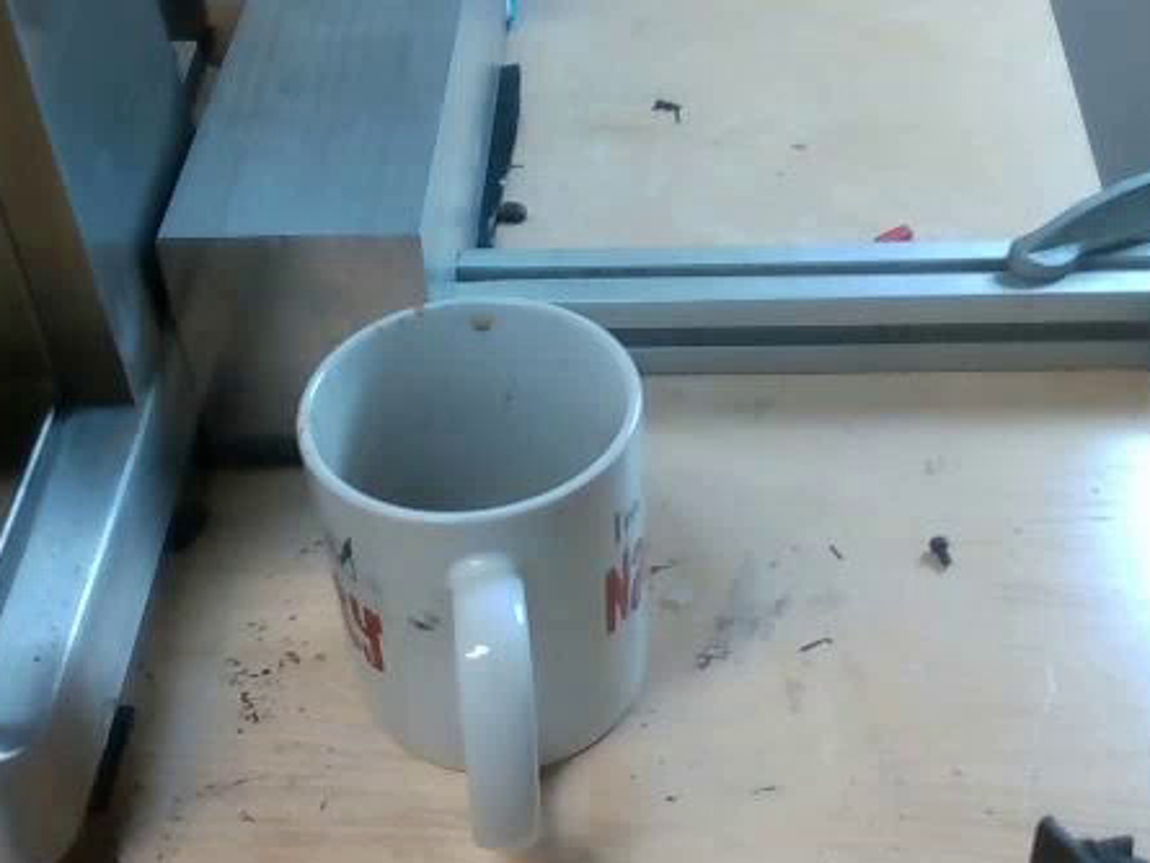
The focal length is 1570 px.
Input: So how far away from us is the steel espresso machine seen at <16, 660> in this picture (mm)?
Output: approx. 386 millimetres
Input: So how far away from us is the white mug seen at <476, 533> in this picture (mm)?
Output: approx. 354 millimetres
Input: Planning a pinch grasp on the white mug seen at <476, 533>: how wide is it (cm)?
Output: approx. 7.8 centimetres
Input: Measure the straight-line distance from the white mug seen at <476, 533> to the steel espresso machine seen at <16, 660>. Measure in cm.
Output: approx. 12.1 centimetres
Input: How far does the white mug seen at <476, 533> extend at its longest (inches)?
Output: approx. 5.5 inches
